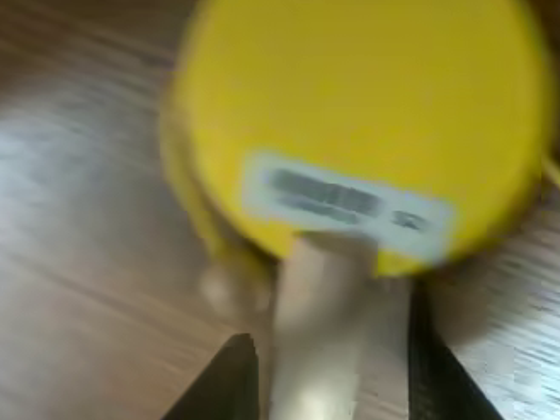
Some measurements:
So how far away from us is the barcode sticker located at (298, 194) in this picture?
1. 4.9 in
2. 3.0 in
2
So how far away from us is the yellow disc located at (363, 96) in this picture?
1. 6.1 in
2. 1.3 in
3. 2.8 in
3
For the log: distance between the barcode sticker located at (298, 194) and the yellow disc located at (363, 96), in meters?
0.017 m
